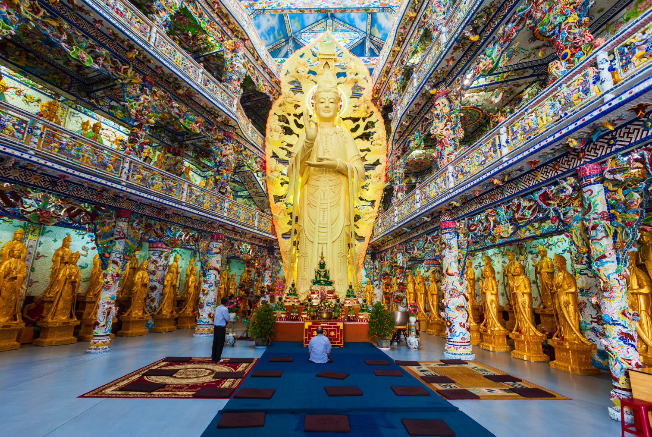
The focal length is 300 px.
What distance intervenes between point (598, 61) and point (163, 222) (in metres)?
9.86

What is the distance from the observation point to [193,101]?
9.47 metres

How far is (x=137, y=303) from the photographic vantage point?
1051 cm

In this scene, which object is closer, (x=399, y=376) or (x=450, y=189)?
(x=399, y=376)

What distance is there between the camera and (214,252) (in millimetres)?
10383

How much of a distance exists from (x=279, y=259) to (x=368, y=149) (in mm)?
7198

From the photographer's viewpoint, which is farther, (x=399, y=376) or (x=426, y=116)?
(x=426, y=116)

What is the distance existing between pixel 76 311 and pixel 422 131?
41.5ft

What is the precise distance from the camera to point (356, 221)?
1156 centimetres

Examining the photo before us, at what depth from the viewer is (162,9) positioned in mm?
8266

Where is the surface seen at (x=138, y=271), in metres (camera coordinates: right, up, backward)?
(-6.97, -1.98, -10.98)

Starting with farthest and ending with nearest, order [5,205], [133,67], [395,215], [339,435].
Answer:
[395,215] → [133,67] → [5,205] → [339,435]

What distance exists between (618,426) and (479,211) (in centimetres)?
428

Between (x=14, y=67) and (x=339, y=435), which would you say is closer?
(x=339, y=435)

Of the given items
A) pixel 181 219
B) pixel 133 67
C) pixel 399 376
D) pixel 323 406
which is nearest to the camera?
pixel 323 406

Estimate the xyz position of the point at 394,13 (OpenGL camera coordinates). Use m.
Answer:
(3.35, 10.07, -14.51)

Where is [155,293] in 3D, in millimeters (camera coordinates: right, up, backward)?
(-6840, -3002, -11836)

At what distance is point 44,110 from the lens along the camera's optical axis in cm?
884

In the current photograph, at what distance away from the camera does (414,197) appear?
9.49 metres

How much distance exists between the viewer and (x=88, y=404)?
12.8 ft

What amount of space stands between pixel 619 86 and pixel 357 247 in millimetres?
8238

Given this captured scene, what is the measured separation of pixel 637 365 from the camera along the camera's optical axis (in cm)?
379

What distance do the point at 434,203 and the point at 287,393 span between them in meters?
5.81
